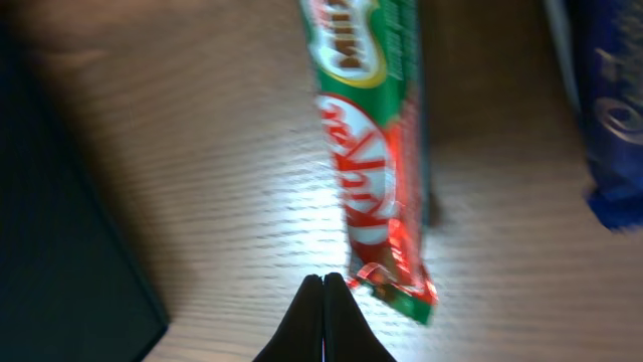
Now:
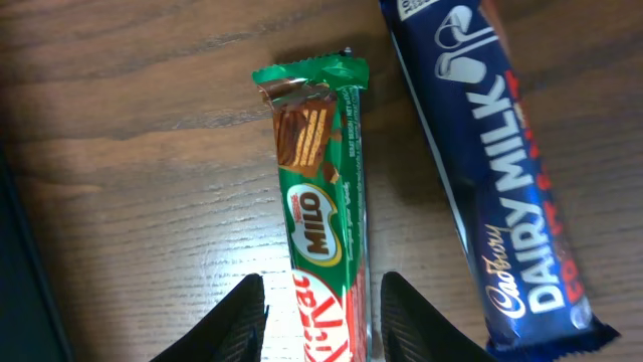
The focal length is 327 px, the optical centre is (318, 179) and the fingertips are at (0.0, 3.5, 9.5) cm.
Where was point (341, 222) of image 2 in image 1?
[384, 22]
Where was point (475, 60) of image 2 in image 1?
out of view
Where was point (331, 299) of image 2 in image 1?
[372, 133]
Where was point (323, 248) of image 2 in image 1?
[360, 64]
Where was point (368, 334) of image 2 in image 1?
[421, 193]
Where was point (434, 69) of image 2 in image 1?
out of view
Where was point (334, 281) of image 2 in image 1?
[376, 108]
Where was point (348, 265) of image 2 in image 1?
[395, 85]
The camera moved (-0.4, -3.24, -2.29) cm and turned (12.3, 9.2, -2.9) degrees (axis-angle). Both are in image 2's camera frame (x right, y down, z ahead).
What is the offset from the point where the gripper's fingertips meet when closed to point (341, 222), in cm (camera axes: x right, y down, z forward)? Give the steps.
Match in image 1: (384, 22)
Lens distortion: small
With the camera's turn undone = (384, 22) rotated by (-12.3, -9.2, 2.9) degrees = (333, 106)
Shift in y = 106 - 222 = -116 px
Pixels from centre = 106 - 179 = -73 px
Depth = (focal length * move down - pixels from centre * move ahead) / shift = (327 * (-3.24) - (-73) * (-2.29)) / (-116) = (-1059.48 - 167.17) / (-116) = -1226.65 / (-116) = 10.6 cm
Right of the camera = (x - centre x) * depth / focal length = (341 - 318) * 10.6 / 327 = 0.7 cm
Down from the camera = (y - centre y) * depth / focal length = (222 - 179) * 10.6 / 327 = 1.4 cm
From the fingertips = (right, down, depth) - fingertips = (0.7, 1.4, 10.6) - (0.0, 3.5, 9.5) = (0.7, -2.1, 1.1) cm
Would the fingertips close on that exact spot? no
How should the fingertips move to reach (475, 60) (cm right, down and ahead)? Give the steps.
Match in image 1: out of view, so can't triangulate
Estimated depth ≈ 8.9 cm
Right of the camera = (x - centre x) * depth / focal length = (475 - 318) * 8.9 / 327 = 4.3 cm
Down from the camera = (y - centre y) * depth / focal length = (60 - 179) * 8.9 / 327 = -3.2 cm
From the fingertips = (right, down, depth) - fingertips = (4.3, -3.2, 8.9) - (0.0, 3.5, 9.5) = (4.3, -6.7, -0.6) cm
Would the fingertips close on that exact spot? no
